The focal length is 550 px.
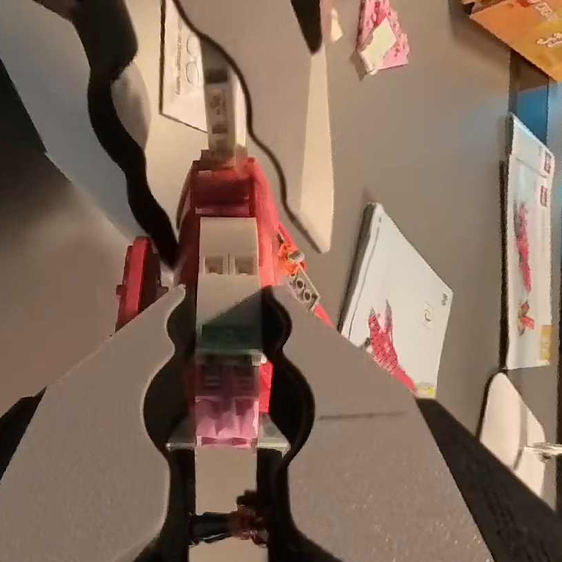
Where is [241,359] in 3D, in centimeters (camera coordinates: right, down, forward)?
(-1.0, 2.0, 13.3)

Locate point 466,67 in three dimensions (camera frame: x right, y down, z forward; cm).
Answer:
(15.1, -17.3, 49.9)

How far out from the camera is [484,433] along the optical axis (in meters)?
0.469

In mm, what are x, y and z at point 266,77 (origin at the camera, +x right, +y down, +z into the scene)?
(-5, -52, 151)

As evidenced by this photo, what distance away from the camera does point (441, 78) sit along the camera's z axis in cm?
46.2

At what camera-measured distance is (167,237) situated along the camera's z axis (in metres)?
0.188

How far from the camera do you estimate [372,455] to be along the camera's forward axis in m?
0.083

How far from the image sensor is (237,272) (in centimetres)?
14.0

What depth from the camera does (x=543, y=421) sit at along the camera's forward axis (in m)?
0.599

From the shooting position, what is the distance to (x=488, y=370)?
49.2 cm

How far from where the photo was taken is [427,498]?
2.99 inches

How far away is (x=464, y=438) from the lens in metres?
0.088
